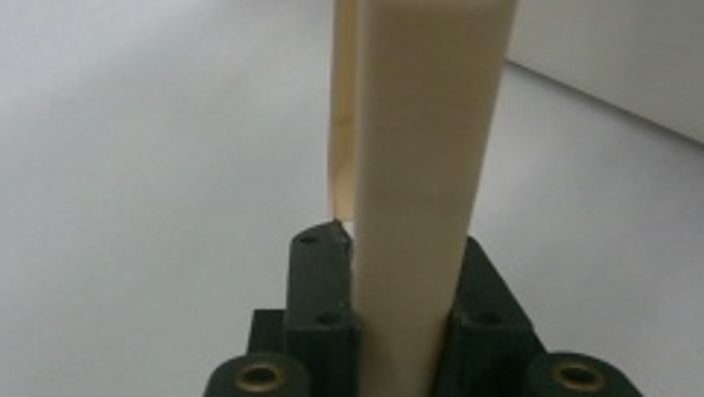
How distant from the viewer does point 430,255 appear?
0.244ft

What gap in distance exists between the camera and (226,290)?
20.1 cm

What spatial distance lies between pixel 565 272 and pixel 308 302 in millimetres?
153

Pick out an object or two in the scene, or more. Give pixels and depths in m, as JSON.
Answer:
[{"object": "beige phone case", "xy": [430, 159], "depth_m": 0.066}]

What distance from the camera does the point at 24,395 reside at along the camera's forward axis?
0.172 m

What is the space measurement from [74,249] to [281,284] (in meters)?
0.071

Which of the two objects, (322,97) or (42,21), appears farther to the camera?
(42,21)

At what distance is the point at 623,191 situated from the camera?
24.3 centimetres

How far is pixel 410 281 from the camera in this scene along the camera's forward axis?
77mm

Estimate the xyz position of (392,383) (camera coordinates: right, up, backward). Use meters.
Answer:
(0.006, -0.026, -0.087)

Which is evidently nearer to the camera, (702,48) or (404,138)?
(404,138)

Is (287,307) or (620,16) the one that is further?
(620,16)

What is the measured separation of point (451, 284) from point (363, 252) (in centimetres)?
1.2

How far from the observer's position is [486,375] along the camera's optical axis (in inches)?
3.08

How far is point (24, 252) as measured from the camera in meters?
0.204

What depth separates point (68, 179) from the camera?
0.744 feet

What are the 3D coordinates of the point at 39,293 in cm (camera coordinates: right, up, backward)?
(-9.9, -3.0, -19.5)

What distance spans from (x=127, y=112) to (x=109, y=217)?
0.181ft
